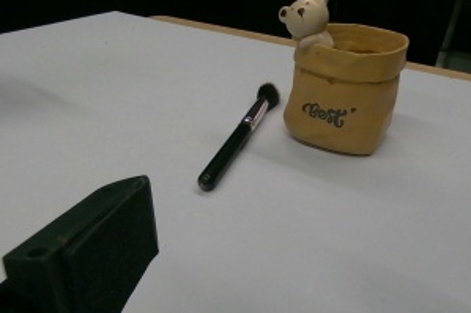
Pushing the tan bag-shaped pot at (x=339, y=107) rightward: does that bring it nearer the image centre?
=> no
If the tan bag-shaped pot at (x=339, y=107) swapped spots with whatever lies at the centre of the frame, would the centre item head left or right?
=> right
